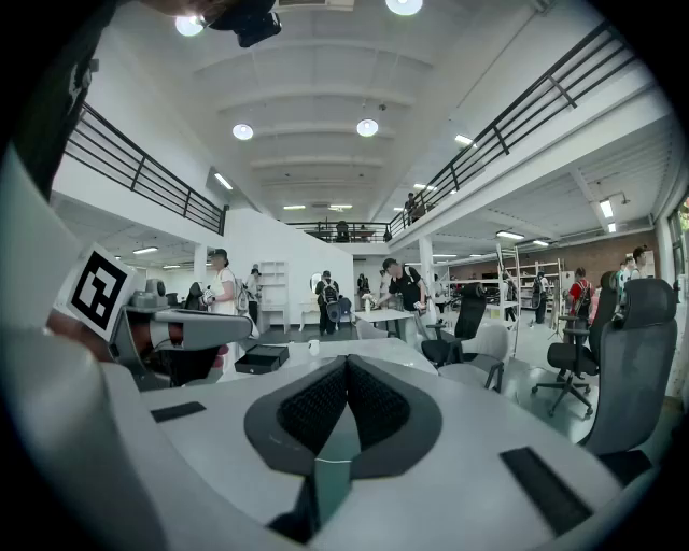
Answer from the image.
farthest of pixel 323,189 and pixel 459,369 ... pixel 323,189
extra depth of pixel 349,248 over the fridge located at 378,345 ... not in frame
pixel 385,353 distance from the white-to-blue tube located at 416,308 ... not visible
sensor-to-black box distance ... 89.4 centimeters
